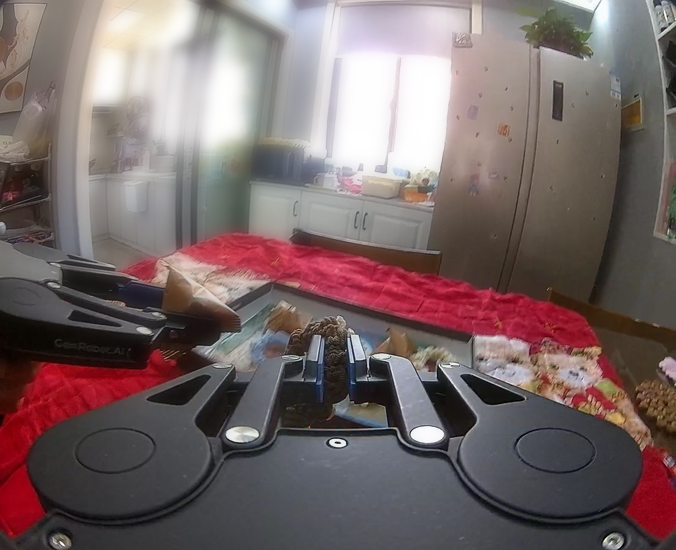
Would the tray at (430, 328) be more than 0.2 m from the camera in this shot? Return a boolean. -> True
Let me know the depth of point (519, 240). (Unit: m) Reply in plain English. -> Point (519, 240) has a depth from the camera of 1.30 m.
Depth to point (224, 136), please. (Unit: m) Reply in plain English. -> Point (224, 136) lies at roughly 2.09 m from the camera.
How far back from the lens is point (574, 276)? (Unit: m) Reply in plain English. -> Seen from the camera, point (574, 276) lies at a depth of 1.21 m.
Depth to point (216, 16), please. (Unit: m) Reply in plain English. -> The range from the camera to point (216, 16) is 1.50 m.
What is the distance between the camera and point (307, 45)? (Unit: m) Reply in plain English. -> The distance from the camera to point (307, 45) is 2.19 m.
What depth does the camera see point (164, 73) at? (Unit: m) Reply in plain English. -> From where the picture was taken, point (164, 73) is about 3.02 m away.
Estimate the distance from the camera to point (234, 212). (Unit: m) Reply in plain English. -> The estimated depth of point (234, 212) from the camera is 2.35 m.
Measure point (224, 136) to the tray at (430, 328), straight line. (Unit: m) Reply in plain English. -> The 3D distance between point (224, 136) and the tray at (430, 328) comes to 2.19 m.
